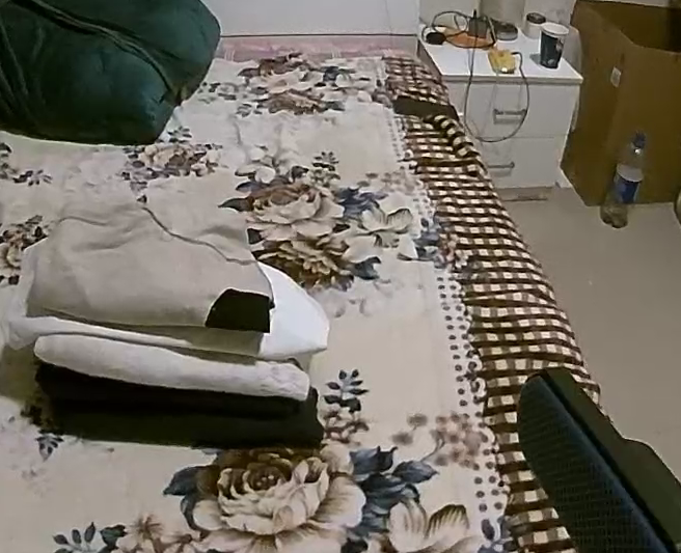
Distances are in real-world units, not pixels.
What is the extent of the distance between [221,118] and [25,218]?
48.8cm

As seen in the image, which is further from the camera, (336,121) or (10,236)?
(336,121)

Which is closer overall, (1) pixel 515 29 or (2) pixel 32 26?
(2) pixel 32 26

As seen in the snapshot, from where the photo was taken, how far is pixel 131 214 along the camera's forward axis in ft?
2.439

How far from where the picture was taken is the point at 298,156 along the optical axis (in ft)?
3.924

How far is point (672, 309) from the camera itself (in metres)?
1.639

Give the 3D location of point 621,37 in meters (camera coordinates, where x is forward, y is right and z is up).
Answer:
(1.610, 0.822, 0.641)

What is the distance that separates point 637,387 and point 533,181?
0.722 meters

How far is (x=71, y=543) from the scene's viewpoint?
1.931ft

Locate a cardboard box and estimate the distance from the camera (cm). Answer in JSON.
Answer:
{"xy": [635, 97], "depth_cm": 164.6}

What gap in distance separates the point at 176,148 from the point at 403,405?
709 mm

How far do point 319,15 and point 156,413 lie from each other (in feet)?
4.466

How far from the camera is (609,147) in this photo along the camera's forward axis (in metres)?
1.757

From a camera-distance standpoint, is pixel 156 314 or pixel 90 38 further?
pixel 90 38

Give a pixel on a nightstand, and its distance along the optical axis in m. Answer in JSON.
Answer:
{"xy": [506, 97], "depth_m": 1.649}

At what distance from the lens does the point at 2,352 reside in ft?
2.497

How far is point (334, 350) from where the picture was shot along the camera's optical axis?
0.823 metres

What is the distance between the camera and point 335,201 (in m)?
1.082

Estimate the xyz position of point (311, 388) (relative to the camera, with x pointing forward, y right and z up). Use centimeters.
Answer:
(74.8, -3.2, -13.2)
